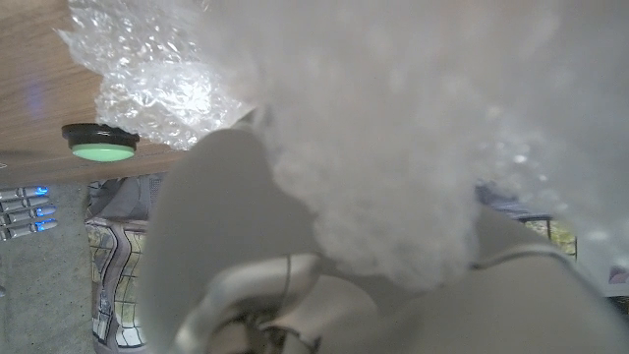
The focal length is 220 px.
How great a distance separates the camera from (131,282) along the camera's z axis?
76.3cm

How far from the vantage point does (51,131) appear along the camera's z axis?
315 millimetres

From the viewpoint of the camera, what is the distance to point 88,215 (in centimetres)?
85.8

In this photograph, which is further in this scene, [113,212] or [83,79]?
[113,212]

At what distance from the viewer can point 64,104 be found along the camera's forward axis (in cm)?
24.4

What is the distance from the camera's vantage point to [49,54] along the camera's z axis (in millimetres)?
166

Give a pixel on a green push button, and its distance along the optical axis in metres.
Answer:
[98,147], 0.312 metres

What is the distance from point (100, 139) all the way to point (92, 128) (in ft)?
0.05

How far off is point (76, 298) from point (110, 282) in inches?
8.54

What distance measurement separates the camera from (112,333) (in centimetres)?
77.8

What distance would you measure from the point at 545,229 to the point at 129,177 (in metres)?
1.36

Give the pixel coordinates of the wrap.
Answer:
[394,117]

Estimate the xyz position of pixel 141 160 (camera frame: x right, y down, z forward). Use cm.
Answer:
(-44.2, -5.3, 57.4)

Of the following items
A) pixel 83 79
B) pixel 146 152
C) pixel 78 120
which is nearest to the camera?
pixel 83 79

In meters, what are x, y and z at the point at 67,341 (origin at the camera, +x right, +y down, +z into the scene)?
(-0.893, 0.538, 0.807)

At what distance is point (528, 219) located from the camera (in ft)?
1.87

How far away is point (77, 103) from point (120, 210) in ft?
2.51

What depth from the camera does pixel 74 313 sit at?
830 mm

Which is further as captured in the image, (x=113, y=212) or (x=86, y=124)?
(x=113, y=212)
